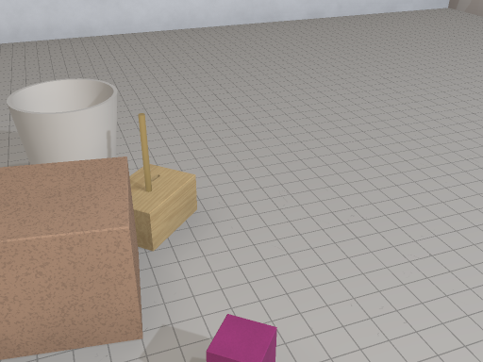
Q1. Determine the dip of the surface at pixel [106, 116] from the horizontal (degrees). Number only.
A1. 83

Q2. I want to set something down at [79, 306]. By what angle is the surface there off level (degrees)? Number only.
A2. 90

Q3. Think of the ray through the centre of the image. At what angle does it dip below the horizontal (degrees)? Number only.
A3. 29

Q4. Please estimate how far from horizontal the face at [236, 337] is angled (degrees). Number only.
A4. 0

